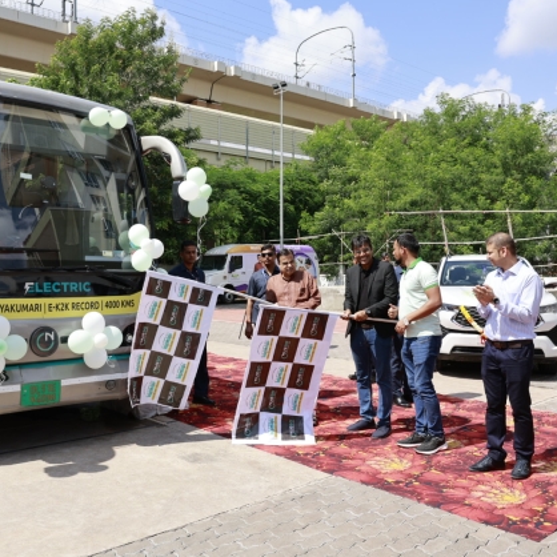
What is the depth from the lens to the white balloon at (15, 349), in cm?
508.2
